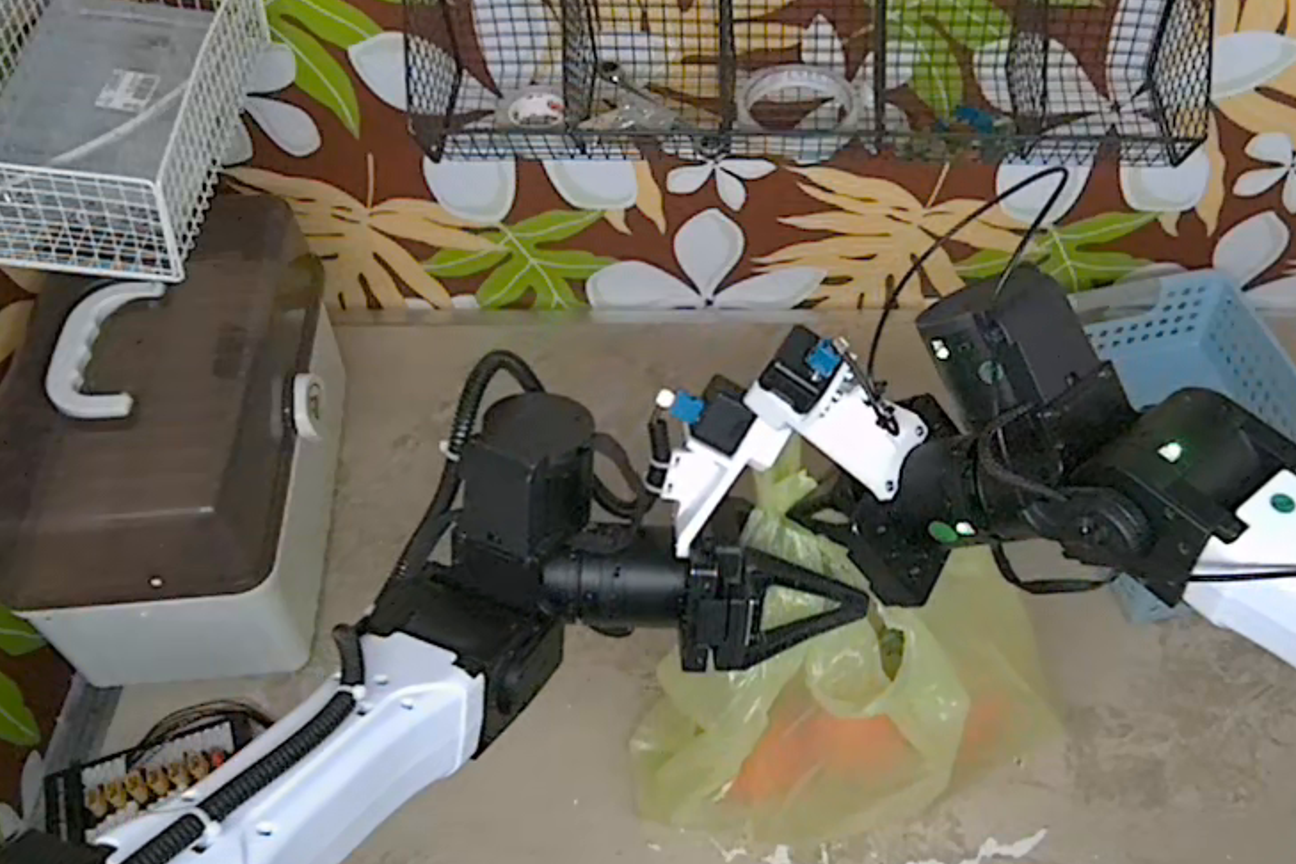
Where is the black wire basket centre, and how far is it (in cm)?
(733, 16), 98.7 cm
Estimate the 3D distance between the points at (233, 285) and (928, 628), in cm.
57.6
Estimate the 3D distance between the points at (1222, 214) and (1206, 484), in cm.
72.7
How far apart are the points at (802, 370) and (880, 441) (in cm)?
5.5
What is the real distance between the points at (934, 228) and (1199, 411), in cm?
66.1
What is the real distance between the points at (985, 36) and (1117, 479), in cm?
57.2
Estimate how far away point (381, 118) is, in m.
1.10
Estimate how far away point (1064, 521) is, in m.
0.56
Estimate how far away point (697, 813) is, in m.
0.87
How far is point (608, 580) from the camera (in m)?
0.69
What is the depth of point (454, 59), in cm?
100.9
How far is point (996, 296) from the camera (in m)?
0.58
